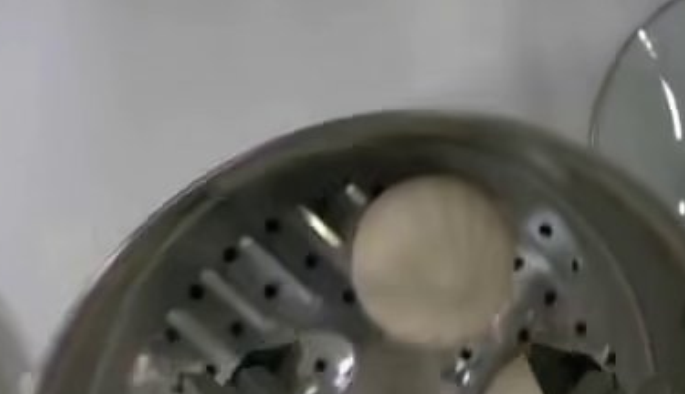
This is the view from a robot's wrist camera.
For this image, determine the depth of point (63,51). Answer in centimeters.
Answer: 41.4
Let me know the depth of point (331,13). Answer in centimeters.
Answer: 43.7
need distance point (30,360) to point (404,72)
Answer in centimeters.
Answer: 32.5
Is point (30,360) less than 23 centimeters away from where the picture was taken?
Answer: no
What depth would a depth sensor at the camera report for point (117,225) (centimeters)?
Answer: 41.6
